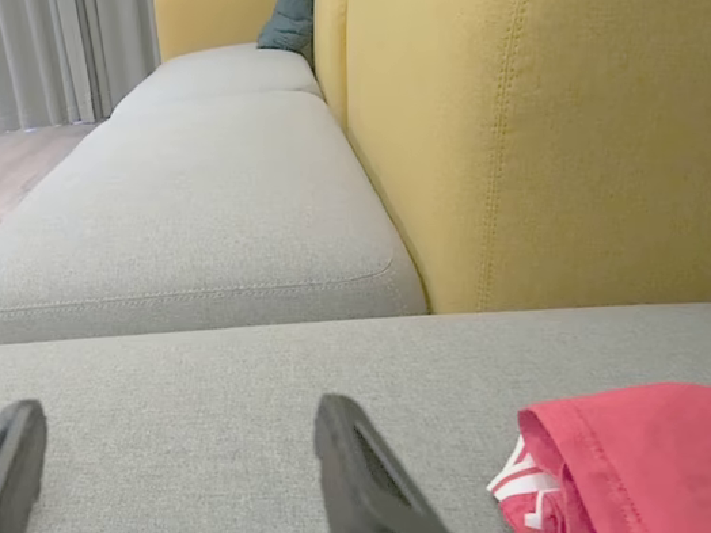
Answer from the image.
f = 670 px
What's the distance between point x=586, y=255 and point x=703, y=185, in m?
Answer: 0.097
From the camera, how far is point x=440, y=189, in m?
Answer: 0.713
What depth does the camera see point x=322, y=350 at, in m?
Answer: 0.470
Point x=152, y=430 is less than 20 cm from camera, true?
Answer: no
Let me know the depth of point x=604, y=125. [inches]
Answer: 23.7
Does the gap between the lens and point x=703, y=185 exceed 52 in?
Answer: no
